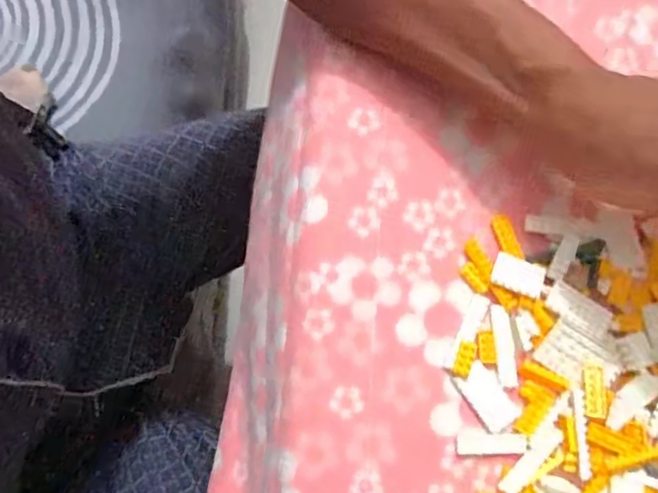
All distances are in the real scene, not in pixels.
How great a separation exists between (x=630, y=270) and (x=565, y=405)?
74mm

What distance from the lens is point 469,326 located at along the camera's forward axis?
275 mm

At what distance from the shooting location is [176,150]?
489mm

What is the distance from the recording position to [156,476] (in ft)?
1.464

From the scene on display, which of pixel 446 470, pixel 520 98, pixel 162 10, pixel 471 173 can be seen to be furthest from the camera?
pixel 162 10

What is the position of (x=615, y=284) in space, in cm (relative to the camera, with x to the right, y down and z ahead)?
(14.2, 1.9, 27.4)

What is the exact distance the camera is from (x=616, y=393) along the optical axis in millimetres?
261

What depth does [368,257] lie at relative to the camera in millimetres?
283

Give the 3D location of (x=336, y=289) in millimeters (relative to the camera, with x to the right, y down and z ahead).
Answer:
(4, 22, 280)

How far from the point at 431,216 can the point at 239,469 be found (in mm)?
224

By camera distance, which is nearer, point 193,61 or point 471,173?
point 471,173

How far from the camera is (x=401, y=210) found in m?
0.288

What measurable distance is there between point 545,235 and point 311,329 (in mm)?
127

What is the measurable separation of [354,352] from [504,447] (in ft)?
0.272

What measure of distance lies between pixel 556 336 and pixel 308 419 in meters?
0.127

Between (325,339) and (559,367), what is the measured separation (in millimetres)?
114

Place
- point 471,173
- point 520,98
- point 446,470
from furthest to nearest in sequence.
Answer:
point 471,173
point 446,470
point 520,98

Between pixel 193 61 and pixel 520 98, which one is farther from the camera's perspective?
pixel 193 61

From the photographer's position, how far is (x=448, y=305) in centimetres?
27.8

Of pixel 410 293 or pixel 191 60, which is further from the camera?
pixel 191 60

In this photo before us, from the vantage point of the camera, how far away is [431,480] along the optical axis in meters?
0.263

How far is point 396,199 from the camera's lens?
289 millimetres

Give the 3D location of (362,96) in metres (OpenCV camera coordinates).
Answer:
(0.018, -0.081, 0.298)
